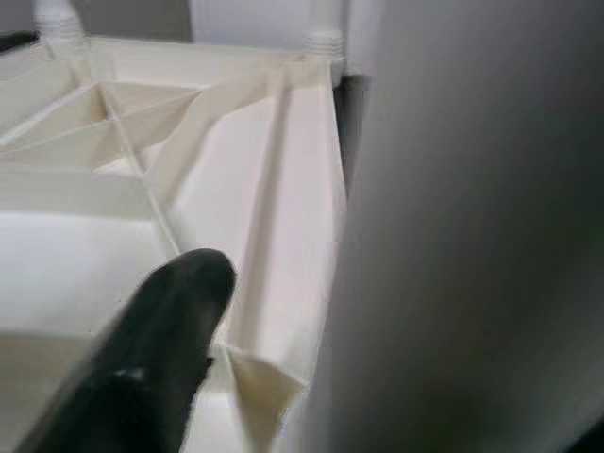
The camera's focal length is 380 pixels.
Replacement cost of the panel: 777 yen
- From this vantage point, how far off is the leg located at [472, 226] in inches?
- about 2.7 inches
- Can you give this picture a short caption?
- A dark fingertip reaches over a white ribbed panel with upright posts at its far corners.
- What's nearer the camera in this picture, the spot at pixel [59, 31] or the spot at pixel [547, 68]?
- the spot at pixel [547, 68]
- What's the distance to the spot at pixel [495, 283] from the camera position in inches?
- about 2.6 inches
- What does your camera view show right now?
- I see a white, plastic-looking panel divided by raised ribs, with white posts at the far side, a black fingertip at the lower left and a blurry grey shape filling the right.
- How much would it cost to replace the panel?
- 777 yen
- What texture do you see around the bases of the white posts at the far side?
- They have stacked horizontal ridges, like rings or screw threads.
